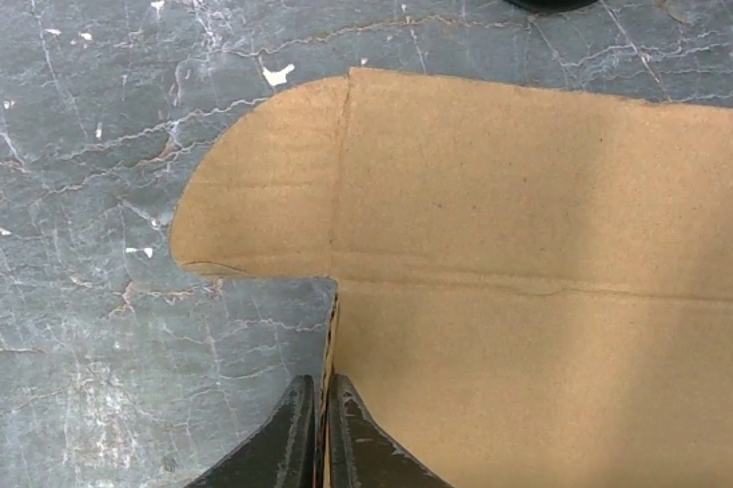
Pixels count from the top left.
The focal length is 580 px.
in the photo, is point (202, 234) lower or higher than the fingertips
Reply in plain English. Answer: In the photo, point (202, 234) appears higher than the fingertips.
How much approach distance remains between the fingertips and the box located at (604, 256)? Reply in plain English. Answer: The approach depth from the fingertips to the box located at (604, 256) is about 2.4cm.
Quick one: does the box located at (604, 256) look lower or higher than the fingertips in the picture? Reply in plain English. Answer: In the picture, the box located at (604, 256) appears higher than the fingertips.
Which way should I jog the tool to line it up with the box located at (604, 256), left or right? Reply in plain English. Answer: In this image, the box located at (604, 256) sits on the gripper's right.
